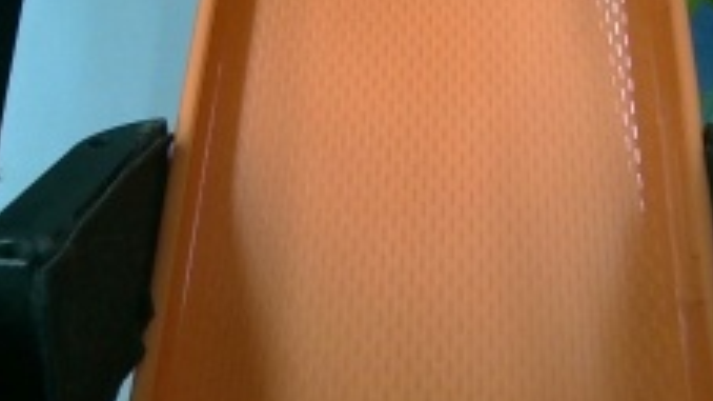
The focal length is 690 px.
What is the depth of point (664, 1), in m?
0.097
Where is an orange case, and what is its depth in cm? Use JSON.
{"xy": [440, 320], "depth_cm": 8.6}
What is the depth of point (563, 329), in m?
0.085
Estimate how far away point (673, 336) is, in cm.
8.4
